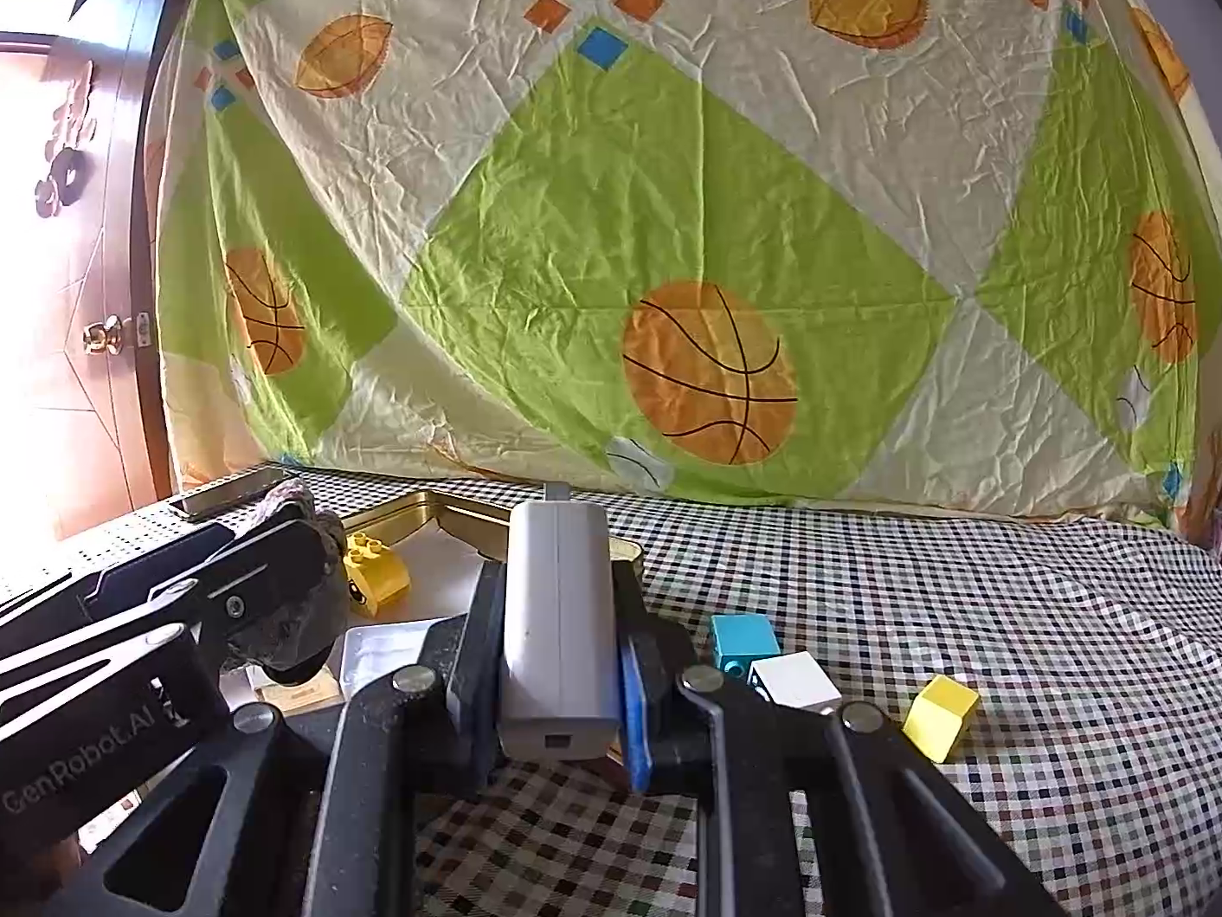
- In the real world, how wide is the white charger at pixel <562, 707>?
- 0.020 m
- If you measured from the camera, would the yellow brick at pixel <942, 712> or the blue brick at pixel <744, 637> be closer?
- the yellow brick
